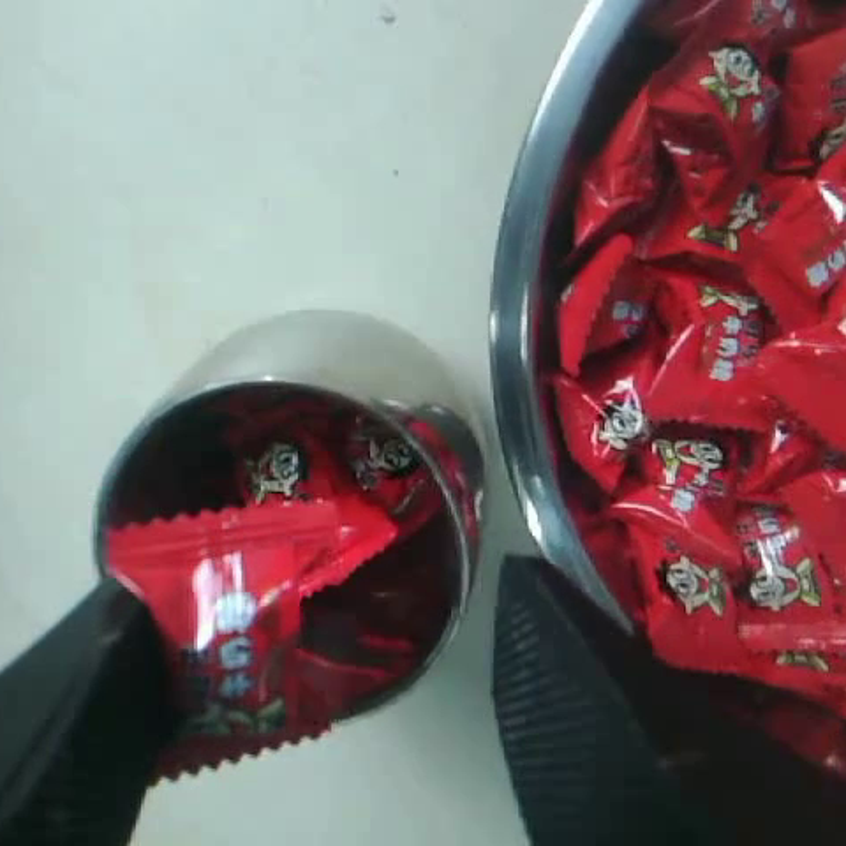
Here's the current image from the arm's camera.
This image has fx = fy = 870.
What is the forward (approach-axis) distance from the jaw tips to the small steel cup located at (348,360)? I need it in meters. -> 0.056
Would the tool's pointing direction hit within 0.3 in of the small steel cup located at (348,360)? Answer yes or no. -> no
